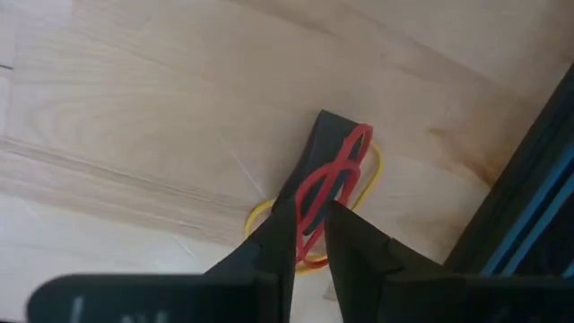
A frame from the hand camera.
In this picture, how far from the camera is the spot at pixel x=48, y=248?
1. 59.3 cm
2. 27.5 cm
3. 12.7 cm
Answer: 3.
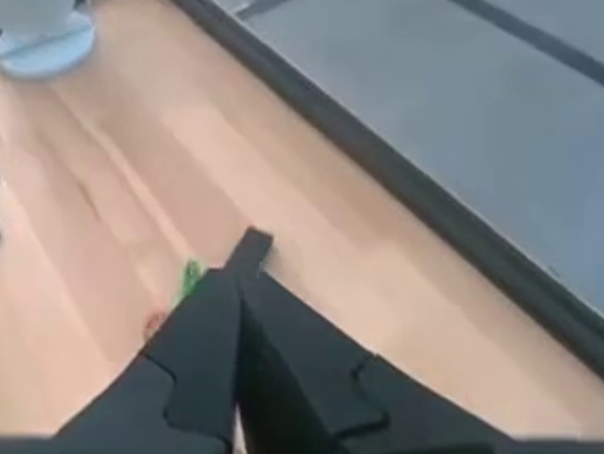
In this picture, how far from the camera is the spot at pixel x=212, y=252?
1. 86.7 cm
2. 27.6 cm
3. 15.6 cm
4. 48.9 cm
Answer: 4.
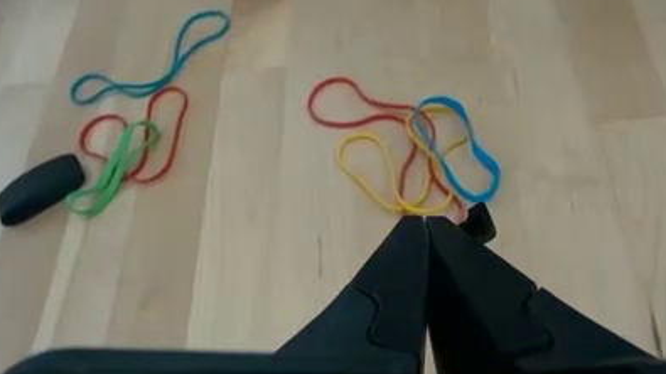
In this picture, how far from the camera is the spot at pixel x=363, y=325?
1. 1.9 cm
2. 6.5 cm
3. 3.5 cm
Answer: 2.
